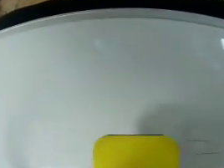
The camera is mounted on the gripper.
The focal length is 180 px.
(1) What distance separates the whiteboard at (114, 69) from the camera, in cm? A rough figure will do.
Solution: Around 18 cm.
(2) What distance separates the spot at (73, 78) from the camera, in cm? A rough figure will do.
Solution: Around 19 cm.
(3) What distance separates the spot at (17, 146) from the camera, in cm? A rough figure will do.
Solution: Around 17 cm.
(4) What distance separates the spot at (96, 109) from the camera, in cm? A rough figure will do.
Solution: Around 17 cm.
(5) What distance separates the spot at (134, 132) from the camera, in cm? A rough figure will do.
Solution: Around 16 cm.
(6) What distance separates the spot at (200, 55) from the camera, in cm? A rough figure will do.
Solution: Around 17 cm.
